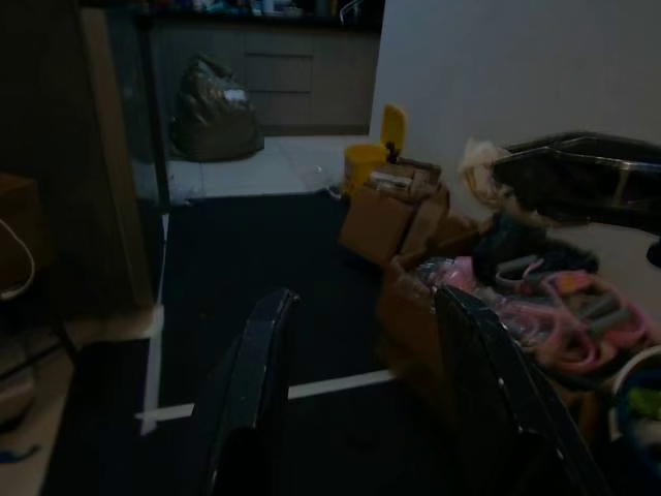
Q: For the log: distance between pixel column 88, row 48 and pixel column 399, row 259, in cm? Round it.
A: 83 cm or so.
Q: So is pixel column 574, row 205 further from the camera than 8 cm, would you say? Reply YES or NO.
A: YES.
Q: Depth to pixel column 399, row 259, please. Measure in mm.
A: Estimated at 1017 mm.
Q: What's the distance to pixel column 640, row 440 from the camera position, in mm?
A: Roughly 730 mm.
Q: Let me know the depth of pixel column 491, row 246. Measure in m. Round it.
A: 1.05 m, roughly.
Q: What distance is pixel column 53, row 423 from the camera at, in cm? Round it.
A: Roughly 90 cm from the viewpoint.
